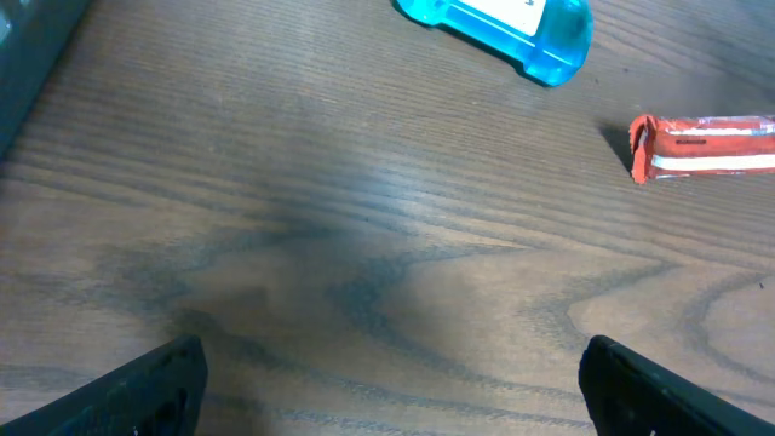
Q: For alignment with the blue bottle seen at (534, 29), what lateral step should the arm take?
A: right 93 millimetres
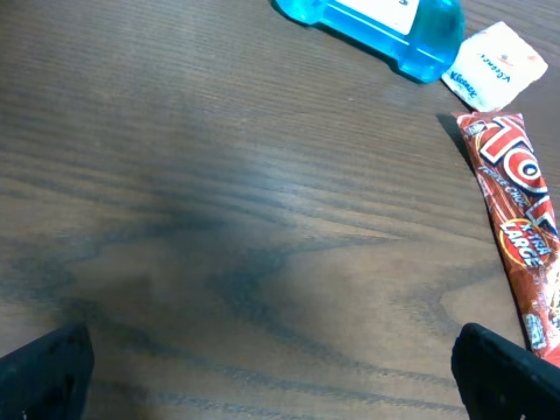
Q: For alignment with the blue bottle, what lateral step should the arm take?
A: right 94 millimetres
